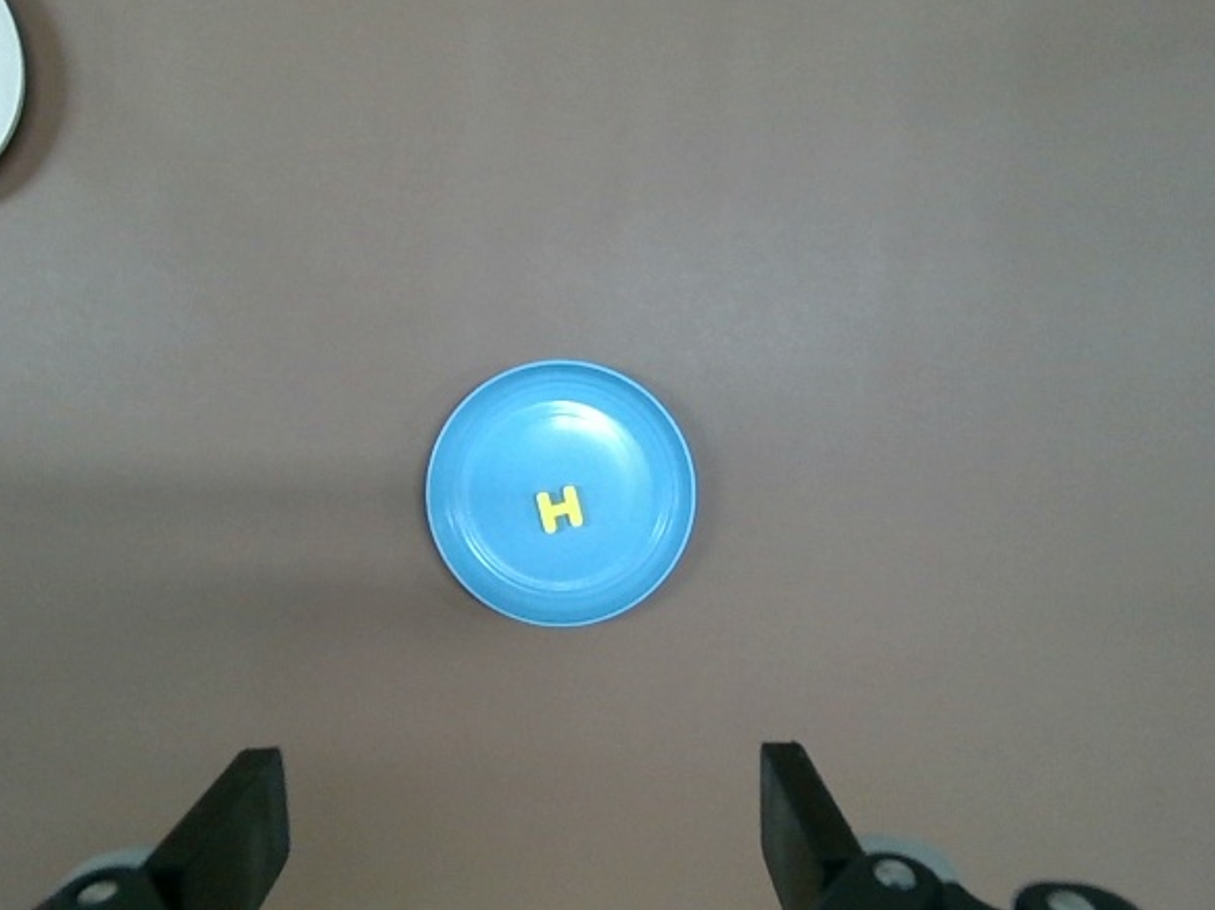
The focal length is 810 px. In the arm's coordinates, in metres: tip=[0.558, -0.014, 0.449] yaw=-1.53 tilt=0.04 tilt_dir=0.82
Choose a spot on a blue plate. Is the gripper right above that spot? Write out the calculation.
Blue plate: pixel (562, 470)
Where the gripper would land: (575, 490)
Gap right in the image ~ -0.009 m
Gap up in the image ~ 0.014 m
Image right, in the arm's axes = (cos(yaw), sin(yaw)) = (cos(-1.53), sin(-1.53)) = (0.041, -0.999)
Image up, in the arm's axes = (-sin(yaw), cos(yaw)) = (0.999, 0.041)
Move = gap right * image right + gap up * image up = -0.009 * (0.041, -0.999) + 0.014 * (0.999, 0.041) = (0.014, 0.010) m
New position = tip + move = (0.558, -0.014) + (0.014, 0.010) = (0.572, -0.004) m
Length of the move = sqrt(0.014**2 + 0.010**2) = 0.017 m
Lined up (within 0.02 m)? 0.017 < 0.02, so yes
